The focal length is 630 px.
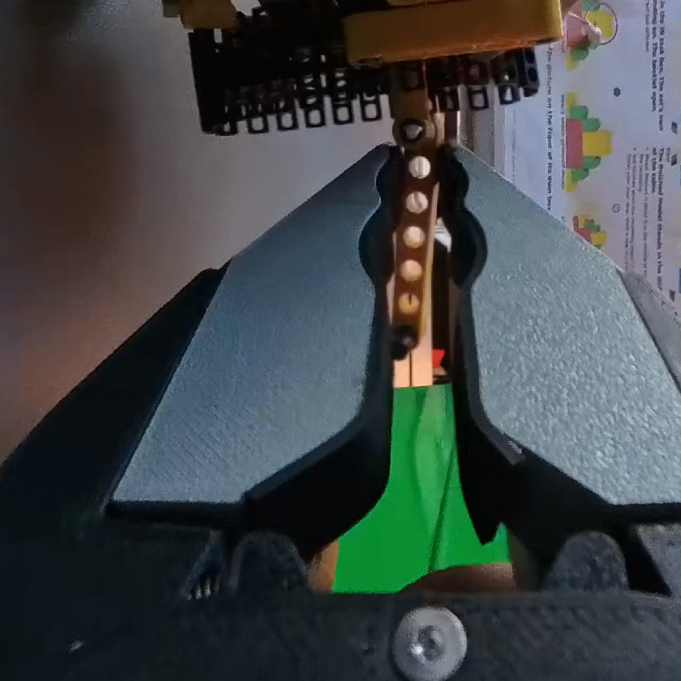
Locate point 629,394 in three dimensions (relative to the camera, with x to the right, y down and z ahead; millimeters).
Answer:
(35, 6, 75)

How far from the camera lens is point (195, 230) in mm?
161

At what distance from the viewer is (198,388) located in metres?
0.08

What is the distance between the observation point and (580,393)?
0.249 feet

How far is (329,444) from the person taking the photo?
2.90 inches

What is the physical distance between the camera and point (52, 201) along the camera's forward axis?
0.367 ft

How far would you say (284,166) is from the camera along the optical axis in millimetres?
218

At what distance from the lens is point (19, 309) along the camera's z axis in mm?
108

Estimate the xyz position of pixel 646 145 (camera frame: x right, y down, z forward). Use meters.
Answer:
(0.235, -0.149, 0.435)

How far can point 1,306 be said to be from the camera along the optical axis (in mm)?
104

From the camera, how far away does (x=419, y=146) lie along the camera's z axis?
0.404 feet

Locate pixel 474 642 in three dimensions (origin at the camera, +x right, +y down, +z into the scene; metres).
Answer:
(0.011, 0.023, 0.055)
